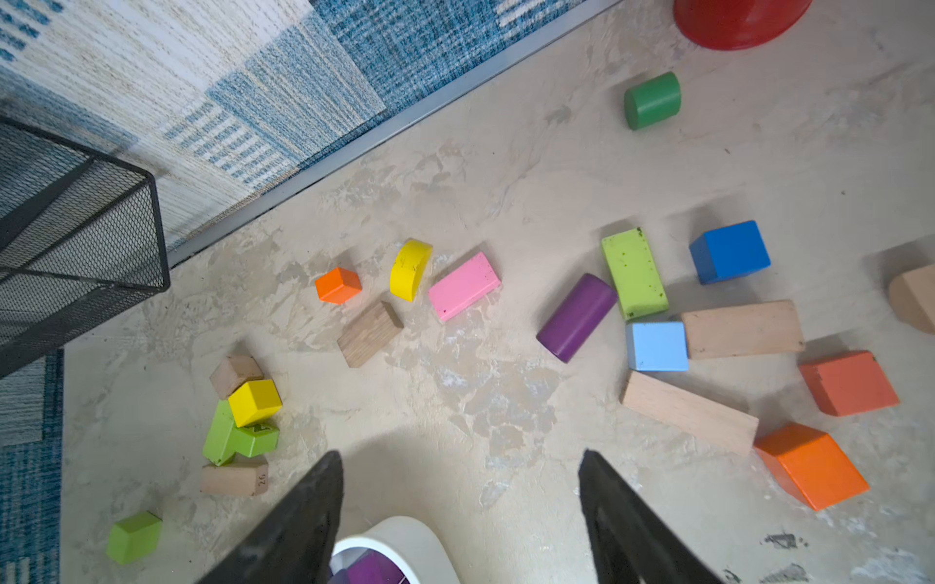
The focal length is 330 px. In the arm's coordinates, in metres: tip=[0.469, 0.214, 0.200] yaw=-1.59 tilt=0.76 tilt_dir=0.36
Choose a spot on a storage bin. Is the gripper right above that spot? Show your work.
Storage bin: pixel (405, 531)
Where the gripper would land: (539, 410)
Error right in the image ≈ -0.101 m
Error up in the image ≈ -0.083 m
Image right, in the arm's axes = (cos(yaw), sin(yaw)) = (cos(-1.59), sin(-1.59)) = (-0.019, -1.000)
Image up, in the arm's axes = (-sin(yaw), cos(yaw)) = (1.000, -0.019)
Move = error right × image right + error up × image up = -0.101 × (-0.019, -1.000) + (-0.083) × (1.000, -0.019) = (-0.081, 0.103) m
Target = tip + move = (0.469, 0.214) + (-0.081, 0.103) = (0.388, 0.317) m
Distance to move = √((-0.081)² + 0.103²) = 0.131 m
Lined up (within 0.02 m)? 0.131 ≥ 0.02, so no
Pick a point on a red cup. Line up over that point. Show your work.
Red cup: pixel (739, 21)
Where the gripper would land: (539, 410)
Error right in the image ≈ 0.160 m
Error up in the image ≈ 0.263 m
Image right, in the arm's axes = (cos(yaw), sin(yaw)) = (cos(-1.59), sin(-1.59)) = (-0.019, -1.000)
Image up, in the arm's axes = (-sin(yaw), cos(yaw)) = (1.000, -0.019)
Move = error right × image right + error up × image up = 0.160 × (-0.019, -1.000) + 0.263 × (1.000, -0.019) = (0.260, -0.165) m
Target = tip + move = (0.469, 0.214) + (0.260, -0.165) = (0.729, 0.049) m
Distance to move = √(0.260² + (-0.165)²) = 0.308 m
Lined up already (within 0.02 m)? 0.308 ≥ 0.02, so no
